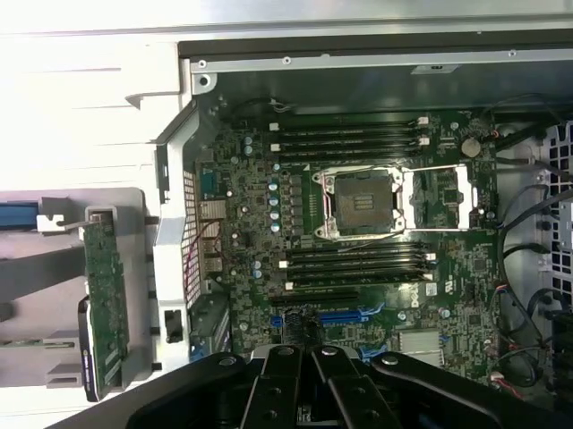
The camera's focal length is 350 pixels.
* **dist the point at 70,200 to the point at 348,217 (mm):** 291
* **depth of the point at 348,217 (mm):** 358
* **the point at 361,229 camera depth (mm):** 361
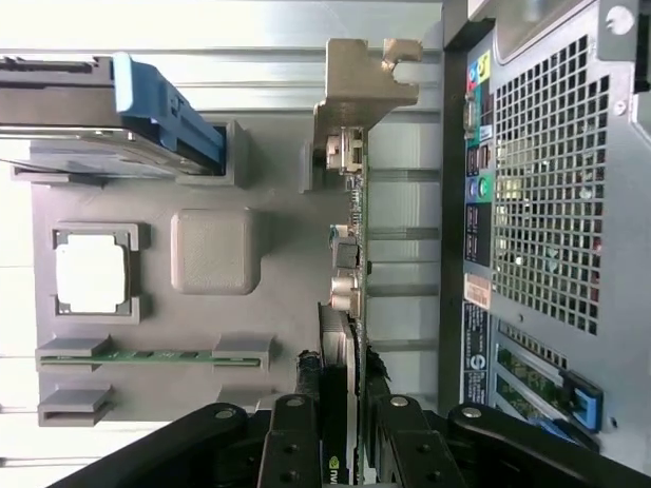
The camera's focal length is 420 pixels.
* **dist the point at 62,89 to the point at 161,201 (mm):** 154
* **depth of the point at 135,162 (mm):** 192
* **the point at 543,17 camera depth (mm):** 181
